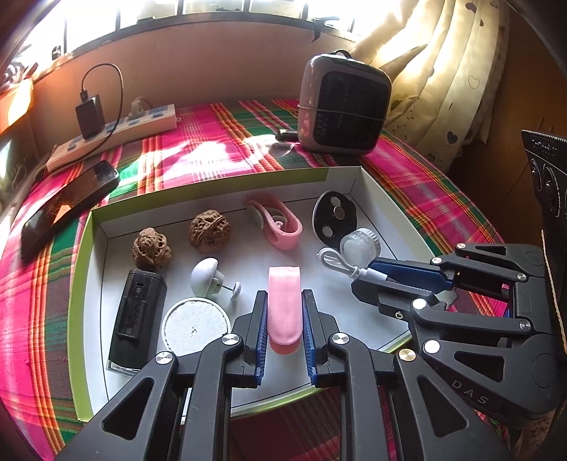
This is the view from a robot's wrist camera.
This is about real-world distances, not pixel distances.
distance from the spot at pixel column 313, row 70 to the spot at pixel column 210, row 277? Answer: Around 234 mm, point to point.
distance from the spot at pixel column 168, row 153 to the spot at pixel column 243, row 367? Answer: Around 261 mm, point to point.
distance from the spot at pixel column 453, row 215 to the spot at pixel column 337, row 136? Answer: Around 198 mm, point to point.
Which one is less deep in the scene, the spot at pixel column 243, row 367 or the spot at pixel column 168, row 153? Answer: Pretty sure it's the spot at pixel column 243, row 367.
Quick one: the spot at pixel column 453, row 215 or the spot at pixel column 359, row 324, which is farther out from the camera? Answer: The farther one is the spot at pixel column 453, row 215.
Give me the depth of the spot at pixel column 337, row 136. Answer: Estimated at 243 mm.
Which is the far one, the spot at pixel column 313, row 70 or the spot at pixel column 210, row 277? Answer: The farther one is the spot at pixel column 313, row 70.
